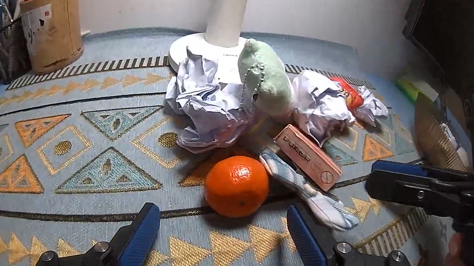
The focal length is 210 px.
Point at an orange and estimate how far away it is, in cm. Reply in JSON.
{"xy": [236, 186], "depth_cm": 11.2}
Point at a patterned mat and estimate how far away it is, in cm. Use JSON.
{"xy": [56, 195], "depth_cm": 11.6}
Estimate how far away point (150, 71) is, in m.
0.228
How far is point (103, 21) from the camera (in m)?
0.249
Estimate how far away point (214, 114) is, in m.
0.119
